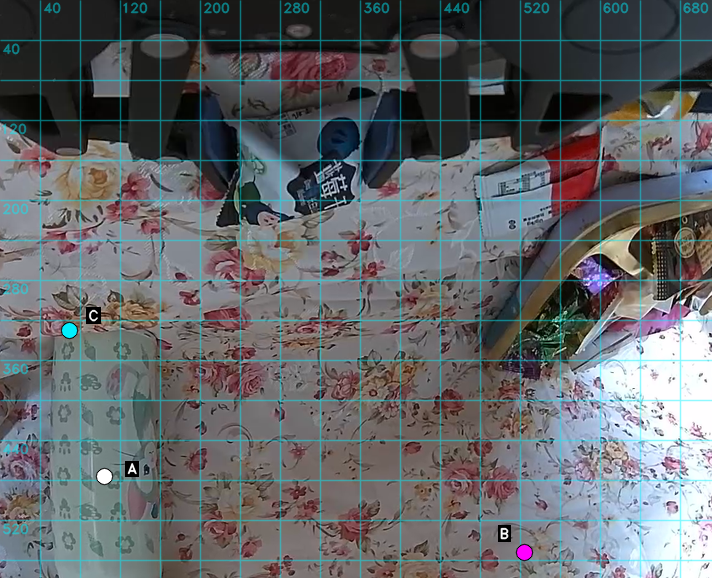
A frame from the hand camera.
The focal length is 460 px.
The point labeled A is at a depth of 7.7 inches.
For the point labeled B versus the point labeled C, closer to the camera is the point labeled C.
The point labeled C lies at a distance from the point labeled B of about 11.9 inches.
